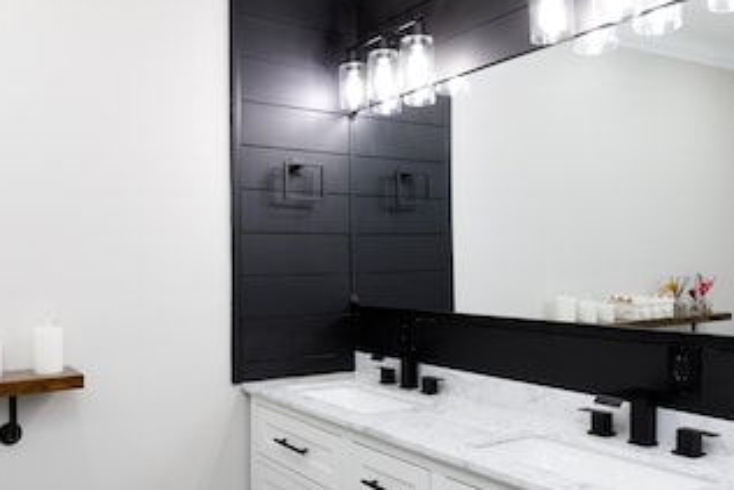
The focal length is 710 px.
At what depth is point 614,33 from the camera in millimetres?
1982

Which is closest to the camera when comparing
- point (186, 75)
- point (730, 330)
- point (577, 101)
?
point (730, 330)

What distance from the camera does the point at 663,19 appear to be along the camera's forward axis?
1.87 m

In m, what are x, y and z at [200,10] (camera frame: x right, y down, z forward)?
(-0.61, -0.84, 2.55)

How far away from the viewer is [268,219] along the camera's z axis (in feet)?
8.72

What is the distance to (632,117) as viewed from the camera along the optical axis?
6.49ft

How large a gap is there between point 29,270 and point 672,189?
187cm

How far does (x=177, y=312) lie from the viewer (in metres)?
2.45

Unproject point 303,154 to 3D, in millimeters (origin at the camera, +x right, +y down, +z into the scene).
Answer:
(-258, -347, 2755)

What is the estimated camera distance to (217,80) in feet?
8.46

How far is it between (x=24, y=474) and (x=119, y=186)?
98cm

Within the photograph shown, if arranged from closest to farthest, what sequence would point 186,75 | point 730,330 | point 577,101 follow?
1. point 730,330
2. point 577,101
3. point 186,75

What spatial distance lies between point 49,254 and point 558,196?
1.59m

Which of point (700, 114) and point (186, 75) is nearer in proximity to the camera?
point (700, 114)

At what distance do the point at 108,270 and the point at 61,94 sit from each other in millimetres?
589

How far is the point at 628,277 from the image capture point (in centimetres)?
195

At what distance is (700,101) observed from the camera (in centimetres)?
182

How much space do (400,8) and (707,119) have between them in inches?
51.5

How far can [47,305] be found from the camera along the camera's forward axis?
2.17 m

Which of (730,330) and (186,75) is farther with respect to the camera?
(186,75)

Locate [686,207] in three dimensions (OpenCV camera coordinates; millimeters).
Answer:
(783, -87, 1841)

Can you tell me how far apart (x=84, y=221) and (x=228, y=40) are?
0.87 m

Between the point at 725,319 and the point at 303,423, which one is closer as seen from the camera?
the point at 725,319
